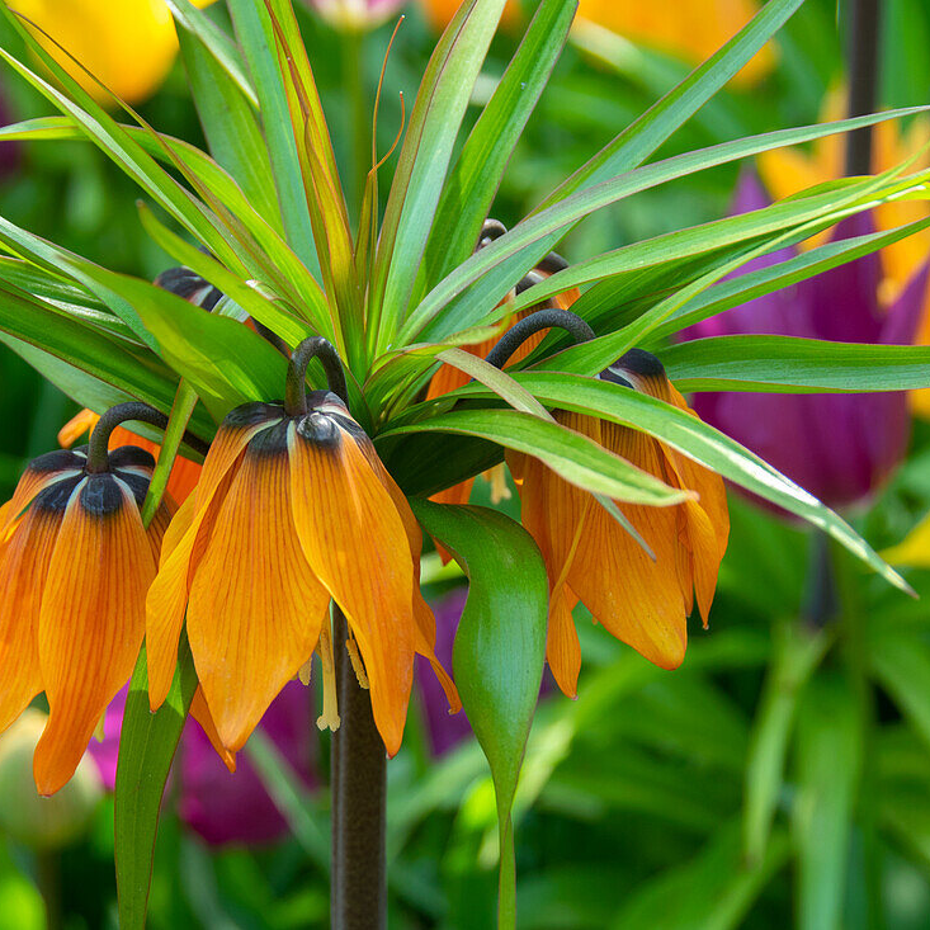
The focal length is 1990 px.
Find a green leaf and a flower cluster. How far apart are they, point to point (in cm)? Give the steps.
Green leaf: pixel (562, 216), depth ≈ 34.6 cm
Flower cluster: pixel (283, 565), depth ≈ 33.6 cm
Difference across the image ≈ 7.7 cm
Depth difference = 34.6 - 33.6 = 1.0 cm
Total distance = √(difference across the image² + depth difference²) = √(7.7² + 1.0²) = 7.8 cm
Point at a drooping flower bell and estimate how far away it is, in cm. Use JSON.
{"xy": [289, 563], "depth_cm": 33.7}
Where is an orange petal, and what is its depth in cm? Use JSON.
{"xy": [359, 563], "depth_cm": 33.2}
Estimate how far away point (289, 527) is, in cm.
33.9
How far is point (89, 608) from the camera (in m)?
0.35
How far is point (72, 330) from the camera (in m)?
0.36
